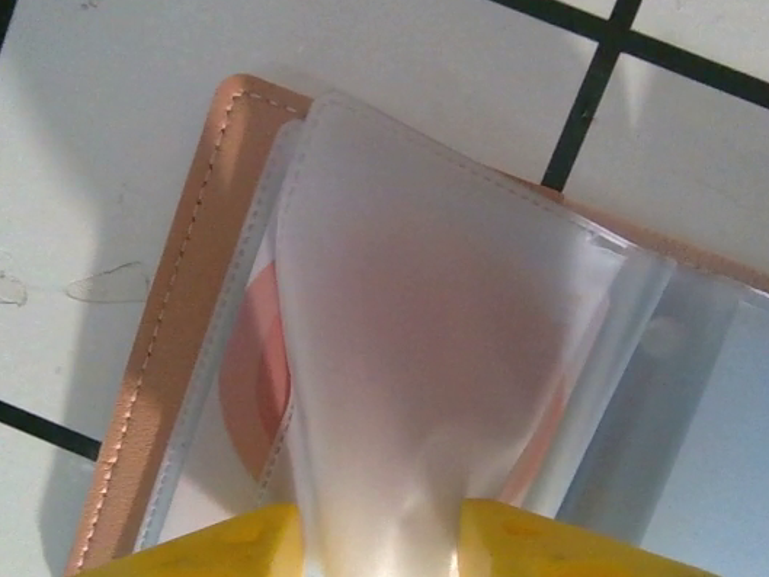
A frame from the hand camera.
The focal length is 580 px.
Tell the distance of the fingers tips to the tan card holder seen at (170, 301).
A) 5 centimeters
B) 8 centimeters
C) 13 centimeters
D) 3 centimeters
A

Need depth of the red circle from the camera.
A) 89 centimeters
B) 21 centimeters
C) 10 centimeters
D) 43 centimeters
C

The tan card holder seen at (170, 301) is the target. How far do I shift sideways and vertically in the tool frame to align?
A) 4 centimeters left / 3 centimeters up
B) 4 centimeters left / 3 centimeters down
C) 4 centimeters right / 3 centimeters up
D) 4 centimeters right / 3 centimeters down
A

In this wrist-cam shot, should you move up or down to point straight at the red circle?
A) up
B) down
A

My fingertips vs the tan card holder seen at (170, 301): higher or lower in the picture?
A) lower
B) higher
A

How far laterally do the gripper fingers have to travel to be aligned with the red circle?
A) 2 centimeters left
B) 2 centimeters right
A

